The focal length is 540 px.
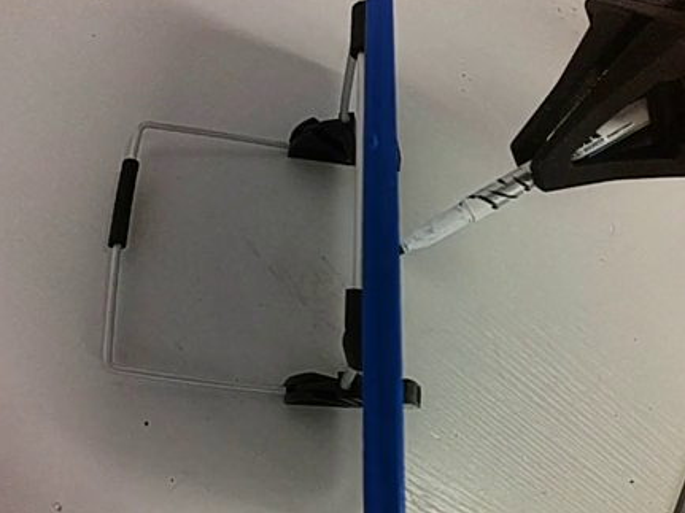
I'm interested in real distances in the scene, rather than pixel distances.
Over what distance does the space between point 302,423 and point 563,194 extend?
26.2 centimetres

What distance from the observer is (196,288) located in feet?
0.98

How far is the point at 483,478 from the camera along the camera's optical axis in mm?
290

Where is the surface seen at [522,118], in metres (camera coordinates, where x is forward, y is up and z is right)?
(0.416, 0.114, 0.145)

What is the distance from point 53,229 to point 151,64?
0.14 metres

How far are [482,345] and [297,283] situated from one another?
120 mm

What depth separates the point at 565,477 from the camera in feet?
0.98

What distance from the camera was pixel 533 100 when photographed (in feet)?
1.41

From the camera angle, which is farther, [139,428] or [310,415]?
[310,415]

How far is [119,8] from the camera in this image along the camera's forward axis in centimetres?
36.9

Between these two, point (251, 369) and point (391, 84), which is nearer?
point (391, 84)

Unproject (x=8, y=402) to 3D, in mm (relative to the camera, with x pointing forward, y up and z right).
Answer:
(248, -75, -182)

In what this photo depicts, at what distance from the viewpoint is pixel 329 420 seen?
28.5cm

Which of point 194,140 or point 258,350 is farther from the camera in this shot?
point 194,140

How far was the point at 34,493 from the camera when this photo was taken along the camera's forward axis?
9.15 inches

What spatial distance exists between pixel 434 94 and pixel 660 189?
228 millimetres

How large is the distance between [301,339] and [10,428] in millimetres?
172

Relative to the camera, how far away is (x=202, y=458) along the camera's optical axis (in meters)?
0.26

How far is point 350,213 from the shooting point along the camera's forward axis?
341 millimetres

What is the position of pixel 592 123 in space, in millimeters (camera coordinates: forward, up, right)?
(182, 51, 91)

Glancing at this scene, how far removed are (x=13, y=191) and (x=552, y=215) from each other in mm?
371

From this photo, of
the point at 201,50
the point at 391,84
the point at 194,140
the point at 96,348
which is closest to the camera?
the point at 391,84

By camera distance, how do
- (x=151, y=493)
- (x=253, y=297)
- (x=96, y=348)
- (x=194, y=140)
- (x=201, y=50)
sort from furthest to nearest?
(x=201, y=50) > (x=194, y=140) > (x=253, y=297) > (x=96, y=348) > (x=151, y=493)
